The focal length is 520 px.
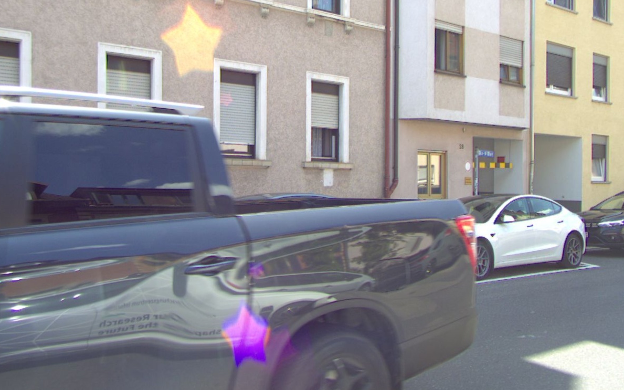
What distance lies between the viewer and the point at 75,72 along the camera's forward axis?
8.61 metres

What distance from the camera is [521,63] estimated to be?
53.3ft

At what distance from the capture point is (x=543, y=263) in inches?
441

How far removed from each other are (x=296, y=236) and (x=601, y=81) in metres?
21.2

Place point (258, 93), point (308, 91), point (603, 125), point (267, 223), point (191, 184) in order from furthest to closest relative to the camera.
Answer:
point (603, 125) > point (308, 91) > point (258, 93) > point (191, 184) > point (267, 223)

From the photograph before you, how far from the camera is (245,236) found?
2.40m

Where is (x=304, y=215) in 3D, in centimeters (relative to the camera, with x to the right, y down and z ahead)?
(-5, 10, 260)

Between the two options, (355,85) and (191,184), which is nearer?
(191,184)

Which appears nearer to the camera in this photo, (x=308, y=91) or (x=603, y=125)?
(x=308, y=91)

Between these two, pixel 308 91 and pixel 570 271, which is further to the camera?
pixel 308 91

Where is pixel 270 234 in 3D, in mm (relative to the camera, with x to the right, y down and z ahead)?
(-204, 183, 2454)

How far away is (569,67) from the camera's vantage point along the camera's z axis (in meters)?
19.0

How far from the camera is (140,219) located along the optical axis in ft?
6.91

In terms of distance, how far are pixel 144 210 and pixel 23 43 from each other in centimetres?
770

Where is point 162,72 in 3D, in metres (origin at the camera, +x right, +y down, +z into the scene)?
(-2.89, -2.27, 9.64)

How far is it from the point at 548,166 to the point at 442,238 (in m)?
18.6

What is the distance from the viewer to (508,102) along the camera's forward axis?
1584 cm

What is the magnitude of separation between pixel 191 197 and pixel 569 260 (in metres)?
9.28

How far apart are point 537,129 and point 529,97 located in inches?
42.0

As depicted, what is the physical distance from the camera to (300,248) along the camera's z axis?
2.55 meters

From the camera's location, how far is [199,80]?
10154mm

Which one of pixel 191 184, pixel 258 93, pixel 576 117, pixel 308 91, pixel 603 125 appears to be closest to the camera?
pixel 191 184

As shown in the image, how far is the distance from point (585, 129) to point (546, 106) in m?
2.60
